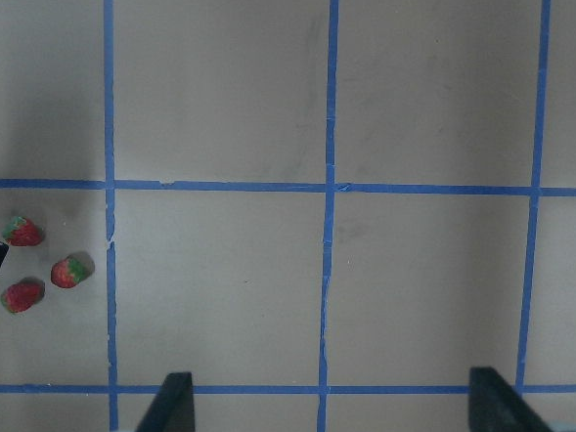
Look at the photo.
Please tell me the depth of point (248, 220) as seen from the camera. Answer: I'd say 51.2 cm.
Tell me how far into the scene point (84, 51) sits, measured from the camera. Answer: It's about 48.6 cm away.
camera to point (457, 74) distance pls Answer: Depth: 50.1 cm.
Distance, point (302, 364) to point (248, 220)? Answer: approx 18.1 cm
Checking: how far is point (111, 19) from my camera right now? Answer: Estimated at 48.4 cm.
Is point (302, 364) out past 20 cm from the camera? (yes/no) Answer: Yes
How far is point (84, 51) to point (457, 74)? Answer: Best guess: 40.5 cm.
